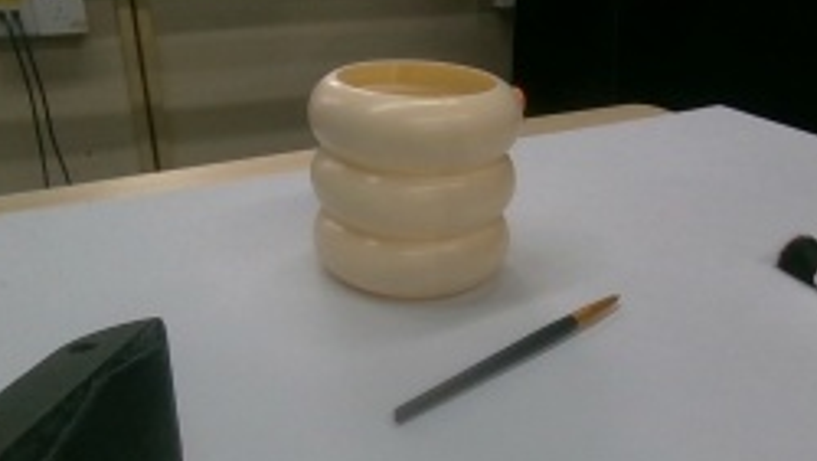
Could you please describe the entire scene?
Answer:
A glossy cream container with three bulging rings stands on a white surface, and a slender dark object with an orange-brown tip lies in front of it. Black parts, probably belonging to the gripper, intrude at the lower left and right edges. Behind the surface are a beige wall with dark cables at the left and a dark area at the upper right.
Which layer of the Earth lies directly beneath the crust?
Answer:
The mantle.
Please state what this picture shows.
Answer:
The picture shows a cream-coloured, ringed container and a slender, brush-like object with a dark handle on a white surface.
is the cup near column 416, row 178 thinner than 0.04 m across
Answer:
Nope
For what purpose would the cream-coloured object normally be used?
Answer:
It would normally be used to hold small items, such as pens.
